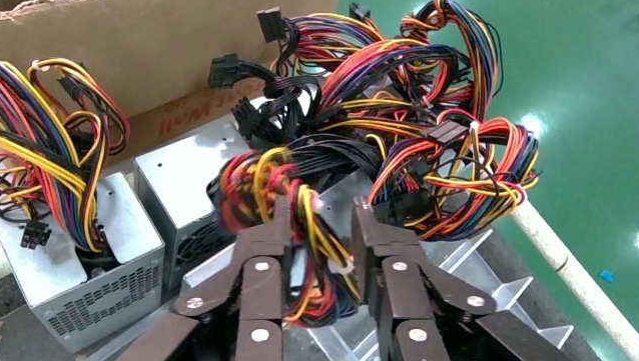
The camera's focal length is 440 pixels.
Question: Farther one, the spot at <354, 28> or the spot at <109, 11>?
Answer: The spot at <354, 28>

Question: Farther one, the spot at <148, 102> or the spot at <55, 2>?
Answer: The spot at <148, 102>

Question: Farther one, the spot at <195, 336> or the spot at <346, 359>?
Answer: The spot at <346, 359>

Question: Please tell me the depth of the spot at <159, 115> as seen from the camera. Round it.
Answer: 17 inches

Question: Estimate the distance that separates the spot at <159, 115> and the spot at <55, 2>. Round it.
Answer: 6 inches

Question: So how far is the spot at <195, 336> from the spot at <109, 11>? Round it.
Answer: 11 inches

